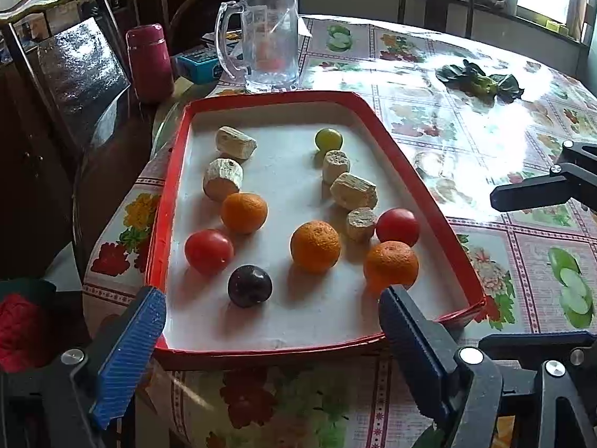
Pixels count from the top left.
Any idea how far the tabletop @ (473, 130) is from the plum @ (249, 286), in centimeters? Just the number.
37.0
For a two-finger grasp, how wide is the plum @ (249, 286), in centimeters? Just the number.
2.8
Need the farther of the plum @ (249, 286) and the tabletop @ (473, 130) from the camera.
tabletop
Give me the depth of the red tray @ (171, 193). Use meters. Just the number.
0.258
